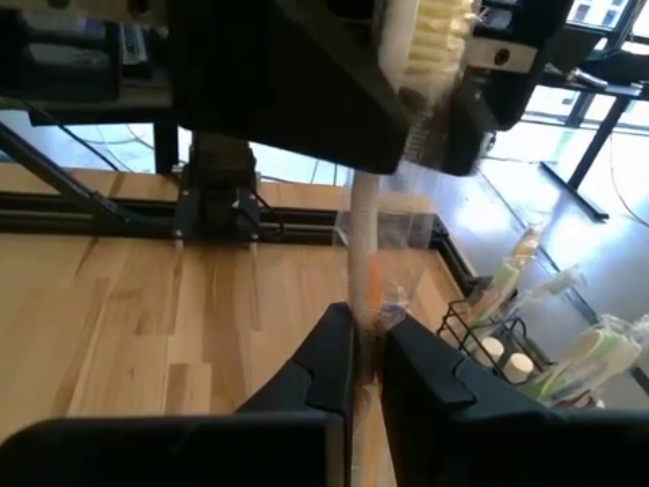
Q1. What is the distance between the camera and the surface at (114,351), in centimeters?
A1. That's 48.0 cm.

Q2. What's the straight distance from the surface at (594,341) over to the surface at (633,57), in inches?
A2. I get 111.7 in.

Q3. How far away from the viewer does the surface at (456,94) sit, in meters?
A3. Roughly 0.085 m from the viewpoint.

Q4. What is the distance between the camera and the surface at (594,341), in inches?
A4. About 13.4 in from the camera.

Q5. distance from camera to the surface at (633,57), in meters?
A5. 2.444 m from the camera.

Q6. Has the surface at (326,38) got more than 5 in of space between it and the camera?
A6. nope

